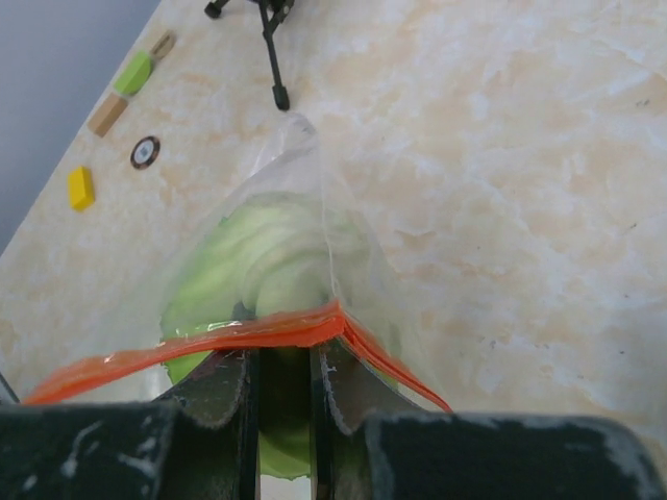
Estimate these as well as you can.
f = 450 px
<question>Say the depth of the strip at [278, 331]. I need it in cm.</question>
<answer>Its depth is about 11.4 centimetres.</answer>
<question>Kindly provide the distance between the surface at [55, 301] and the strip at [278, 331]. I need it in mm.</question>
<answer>About 437 millimetres, straight-line.</answer>
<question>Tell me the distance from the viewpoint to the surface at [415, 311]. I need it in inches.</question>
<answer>Estimated at 11.7 inches.</answer>
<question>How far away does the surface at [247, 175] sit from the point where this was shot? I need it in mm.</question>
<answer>Its depth is about 398 millimetres.</answer>
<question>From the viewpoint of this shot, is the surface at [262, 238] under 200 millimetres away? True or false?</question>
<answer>true</answer>
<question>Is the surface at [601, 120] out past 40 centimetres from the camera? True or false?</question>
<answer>false</answer>
